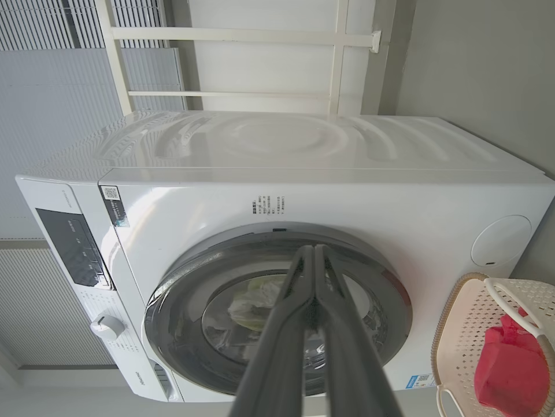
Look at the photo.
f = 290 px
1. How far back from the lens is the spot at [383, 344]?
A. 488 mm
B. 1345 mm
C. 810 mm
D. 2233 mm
A
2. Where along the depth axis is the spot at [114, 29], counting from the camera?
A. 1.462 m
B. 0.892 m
B
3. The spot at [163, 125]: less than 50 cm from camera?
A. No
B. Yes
A
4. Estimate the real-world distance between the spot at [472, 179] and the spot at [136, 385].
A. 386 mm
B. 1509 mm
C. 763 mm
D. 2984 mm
C
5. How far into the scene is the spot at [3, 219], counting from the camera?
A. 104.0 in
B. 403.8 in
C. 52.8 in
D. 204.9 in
C
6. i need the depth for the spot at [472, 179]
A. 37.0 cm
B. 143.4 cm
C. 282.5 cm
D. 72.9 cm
A
